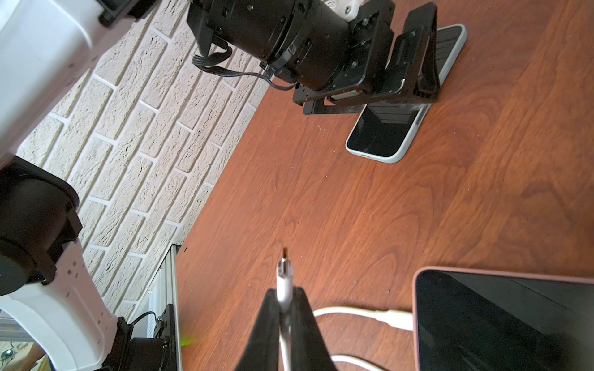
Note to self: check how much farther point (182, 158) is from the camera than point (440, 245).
16.8 inches
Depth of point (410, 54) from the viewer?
5.9 inches
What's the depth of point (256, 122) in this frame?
21.8 inches
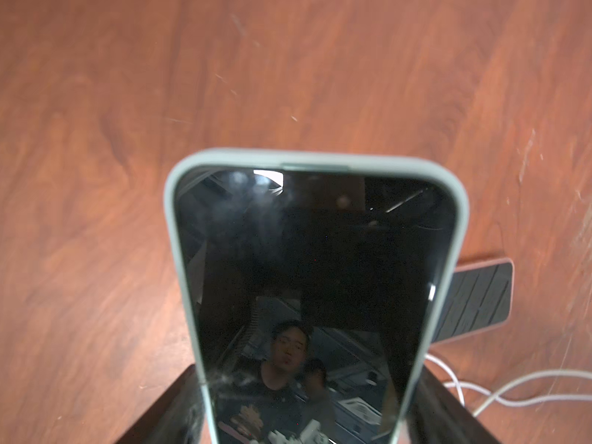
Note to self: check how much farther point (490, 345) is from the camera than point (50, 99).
5.4 inches
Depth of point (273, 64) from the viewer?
7.2 inches
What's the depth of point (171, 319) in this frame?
7.4 inches
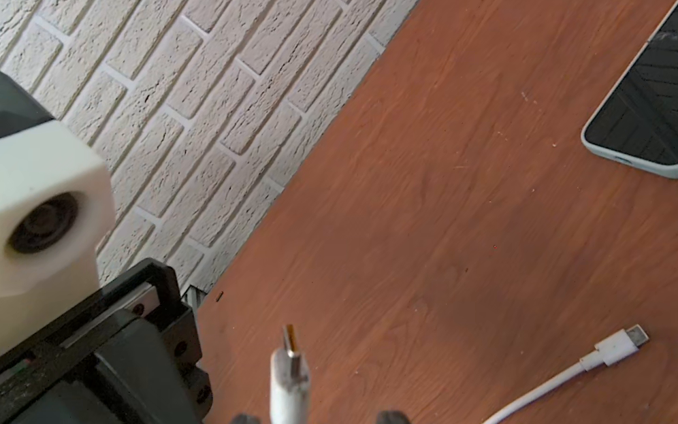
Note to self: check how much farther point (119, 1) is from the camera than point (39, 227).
18.3 inches
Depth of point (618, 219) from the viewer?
10.8 inches
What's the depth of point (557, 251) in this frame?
11.6 inches
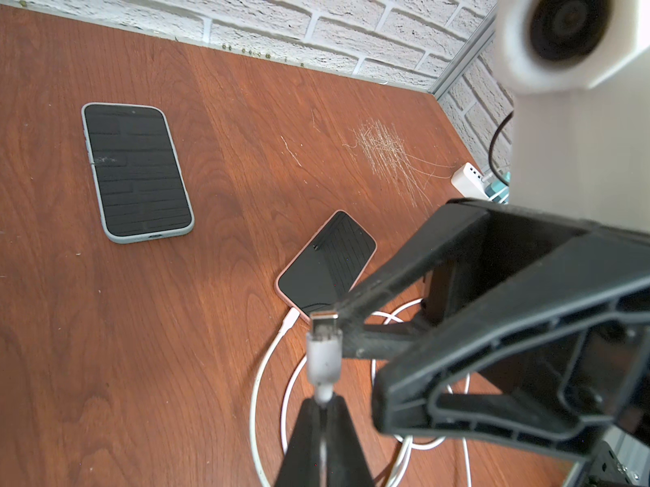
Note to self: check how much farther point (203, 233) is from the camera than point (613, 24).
8.3 inches
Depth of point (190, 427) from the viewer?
8.3 inches
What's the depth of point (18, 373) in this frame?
7.3 inches
